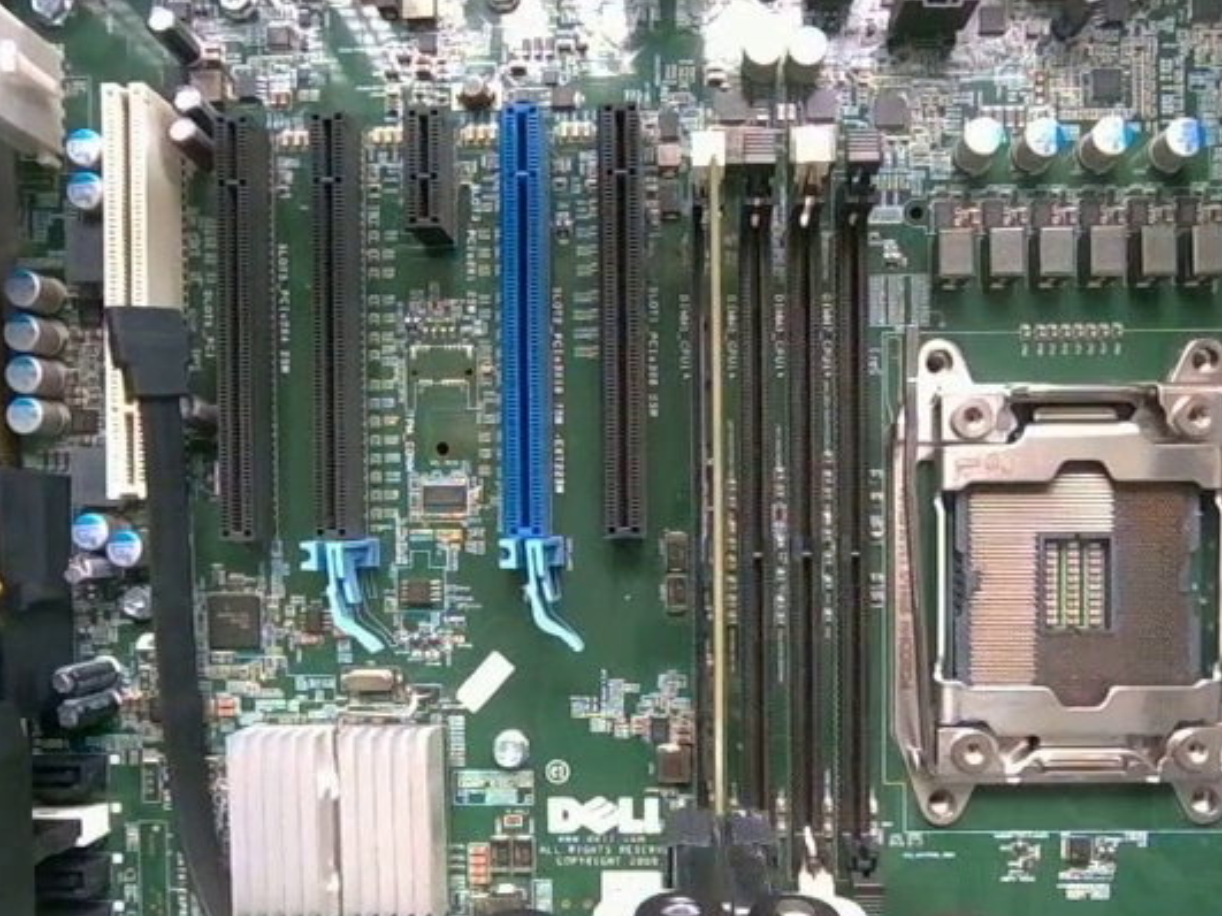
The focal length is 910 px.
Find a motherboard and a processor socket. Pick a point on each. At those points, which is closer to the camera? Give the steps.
Motherboard: pixel (716, 413), depth: about 16.6 cm
Processor socket: pixel (1075, 523), depth: about 19.0 cm
Comparison: 16.6 < 19.0
Closer to the camera: motherboard
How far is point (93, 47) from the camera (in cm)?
19.8
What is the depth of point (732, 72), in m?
0.194
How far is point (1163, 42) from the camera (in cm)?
19.1
